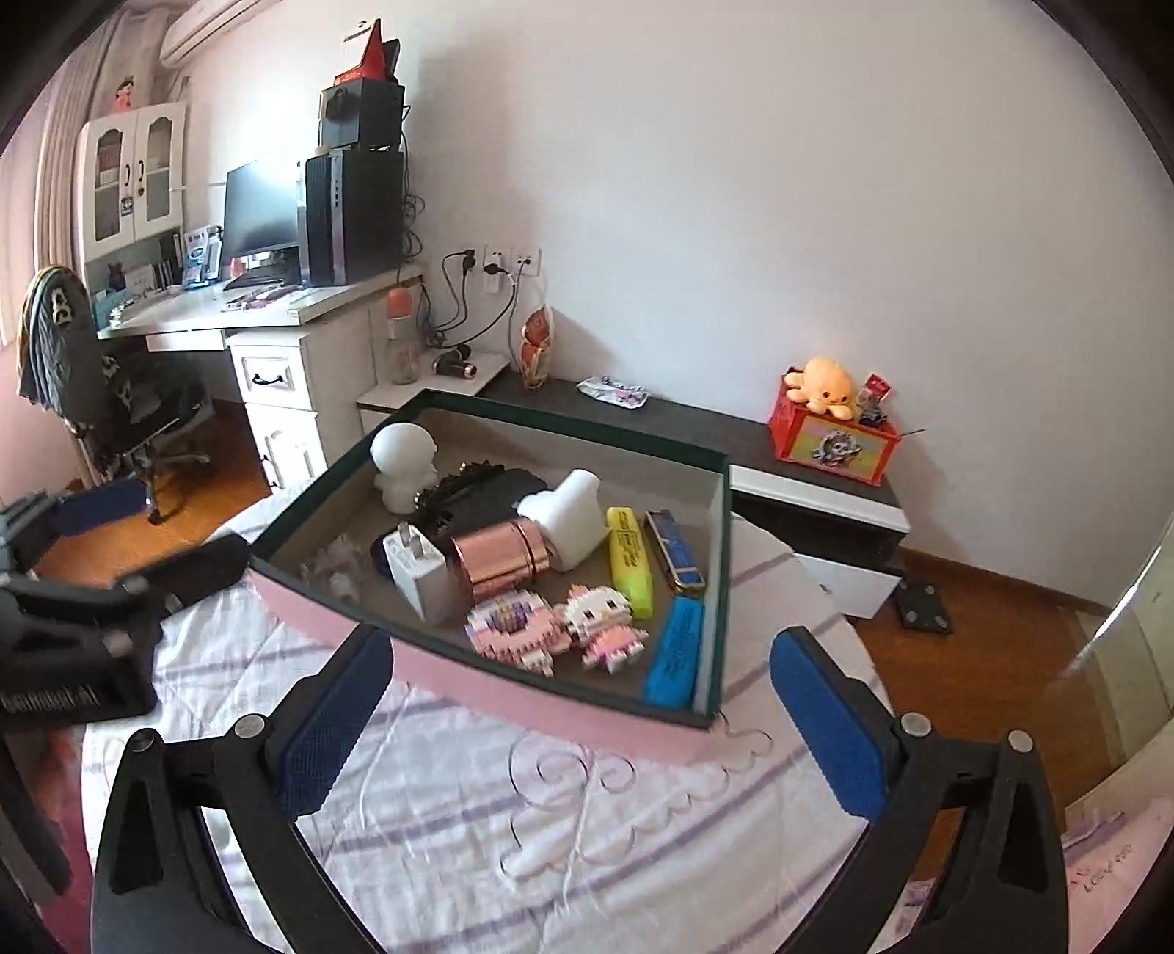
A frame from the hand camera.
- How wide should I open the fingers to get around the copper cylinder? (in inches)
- Probably around 1.4 inches.
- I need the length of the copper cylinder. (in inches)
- Roughly 2.1 inches at its longest.
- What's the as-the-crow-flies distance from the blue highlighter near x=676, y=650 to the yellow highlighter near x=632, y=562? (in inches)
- Estimated: 2.8 inches.
